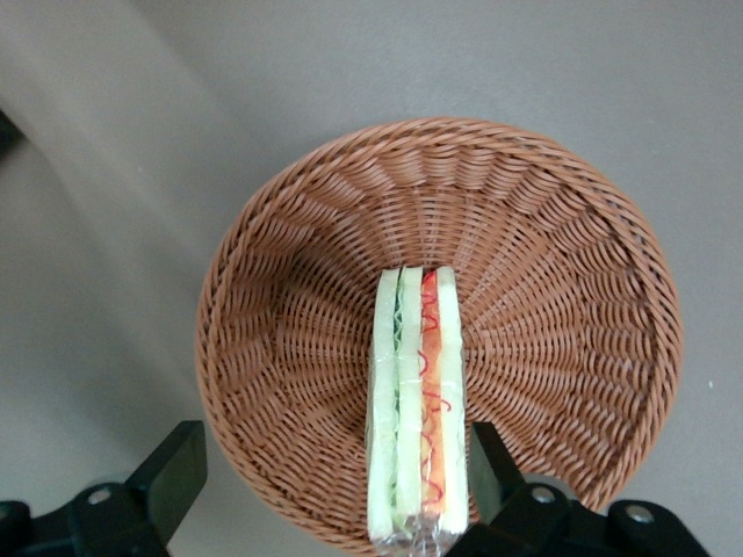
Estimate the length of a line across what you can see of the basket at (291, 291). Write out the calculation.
Real span ≈ 28.5 cm
Edge pixels: (199, 379), (670, 278)
Span in pixels = √((670 − 199)² + (379 − 278)²) = 482 px
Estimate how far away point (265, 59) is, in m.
0.284
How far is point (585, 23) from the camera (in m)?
0.273
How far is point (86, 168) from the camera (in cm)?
30.5
